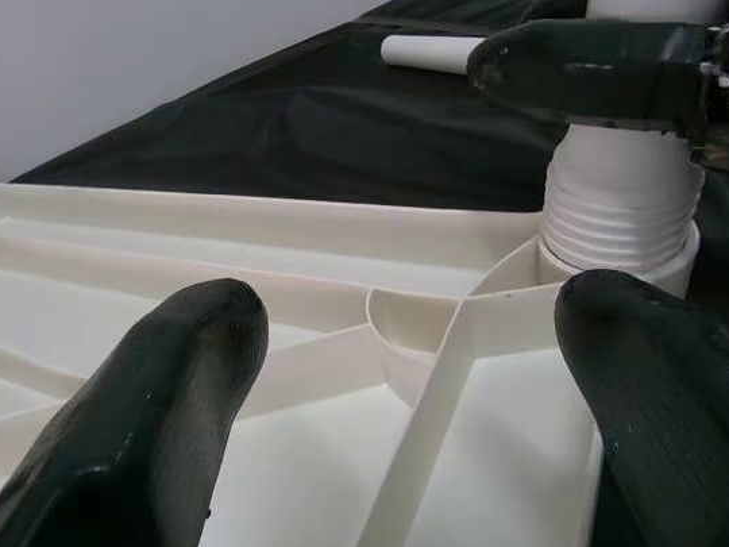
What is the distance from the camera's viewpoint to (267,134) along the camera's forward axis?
0.41 m

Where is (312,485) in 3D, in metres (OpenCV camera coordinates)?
(-0.017, 0.068, 0.180)

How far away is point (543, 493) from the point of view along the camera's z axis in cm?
16.1

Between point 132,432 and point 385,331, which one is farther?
point 385,331

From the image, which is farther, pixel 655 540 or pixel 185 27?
pixel 185 27

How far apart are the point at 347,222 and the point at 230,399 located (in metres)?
0.18

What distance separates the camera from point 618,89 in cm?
13.2

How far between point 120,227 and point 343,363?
0.661 ft

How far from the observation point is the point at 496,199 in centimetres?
29.3

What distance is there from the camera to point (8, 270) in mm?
327

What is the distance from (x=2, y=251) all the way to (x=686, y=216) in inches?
13.85

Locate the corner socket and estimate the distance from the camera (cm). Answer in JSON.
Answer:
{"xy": [681, 269], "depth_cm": 19.2}

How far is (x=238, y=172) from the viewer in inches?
14.82

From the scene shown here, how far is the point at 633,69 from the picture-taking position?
0.419 feet

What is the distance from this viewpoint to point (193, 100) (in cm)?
50.4

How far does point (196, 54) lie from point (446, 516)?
474 mm

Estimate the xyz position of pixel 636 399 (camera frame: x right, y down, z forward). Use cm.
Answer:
(3.8, 1.8, 7.9)
